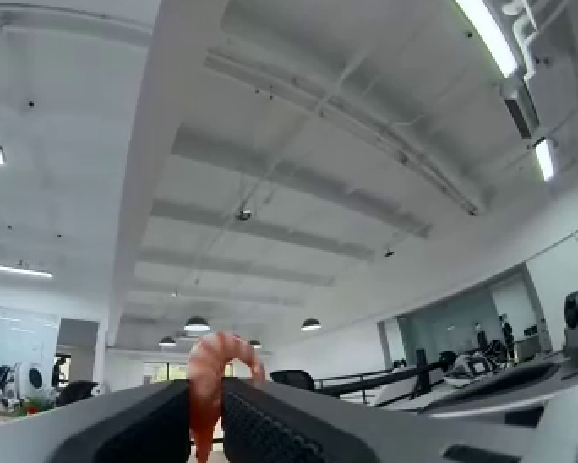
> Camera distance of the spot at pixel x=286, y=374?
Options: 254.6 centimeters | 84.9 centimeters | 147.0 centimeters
147.0 centimeters
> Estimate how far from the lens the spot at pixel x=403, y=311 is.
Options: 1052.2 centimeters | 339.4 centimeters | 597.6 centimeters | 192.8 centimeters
597.6 centimeters
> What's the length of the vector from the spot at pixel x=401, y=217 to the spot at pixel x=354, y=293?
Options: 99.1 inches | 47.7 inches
99.1 inches
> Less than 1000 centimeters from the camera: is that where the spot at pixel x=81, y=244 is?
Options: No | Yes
Yes
